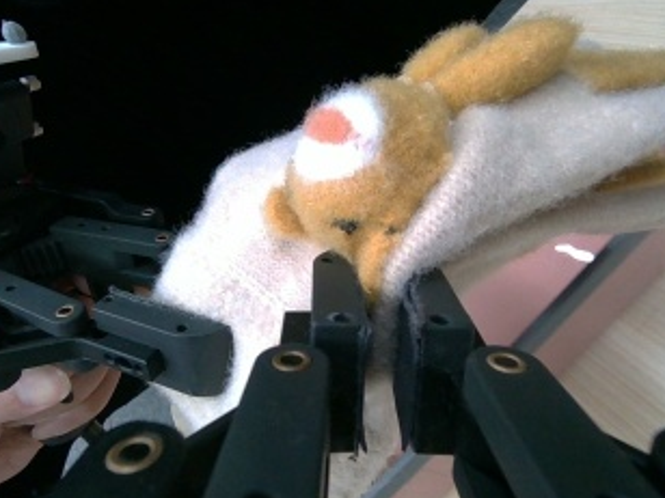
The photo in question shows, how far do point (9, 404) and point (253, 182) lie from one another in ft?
0.360

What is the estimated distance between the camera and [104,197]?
0.186m

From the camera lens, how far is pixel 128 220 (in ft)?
0.594

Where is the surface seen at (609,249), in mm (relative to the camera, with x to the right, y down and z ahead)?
(123, 0, 209)

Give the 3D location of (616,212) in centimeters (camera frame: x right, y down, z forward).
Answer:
(6.5, -0.8, 10.8)

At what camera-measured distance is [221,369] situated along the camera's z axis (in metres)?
0.132

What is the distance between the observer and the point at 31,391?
147 mm

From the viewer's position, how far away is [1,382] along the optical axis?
13.0cm

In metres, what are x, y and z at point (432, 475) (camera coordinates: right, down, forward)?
(0.053, 0.119, 0.247)

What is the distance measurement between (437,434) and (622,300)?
0.234m

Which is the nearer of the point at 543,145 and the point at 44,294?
the point at 543,145

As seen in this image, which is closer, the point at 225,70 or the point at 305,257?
the point at 305,257

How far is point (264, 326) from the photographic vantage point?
13.2 centimetres

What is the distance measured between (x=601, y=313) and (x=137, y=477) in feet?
0.878

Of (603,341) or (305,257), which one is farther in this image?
(603,341)

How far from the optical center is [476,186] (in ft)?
0.294

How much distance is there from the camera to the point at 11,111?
16.8 cm

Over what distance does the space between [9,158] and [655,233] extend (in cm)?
28.8

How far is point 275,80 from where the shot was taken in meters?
0.643

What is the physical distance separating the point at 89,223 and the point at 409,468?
173 mm

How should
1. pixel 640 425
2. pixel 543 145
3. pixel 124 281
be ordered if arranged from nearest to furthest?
pixel 543 145
pixel 124 281
pixel 640 425

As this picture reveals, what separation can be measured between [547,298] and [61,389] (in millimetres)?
269

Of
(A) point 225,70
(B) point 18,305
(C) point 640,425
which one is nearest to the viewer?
(B) point 18,305
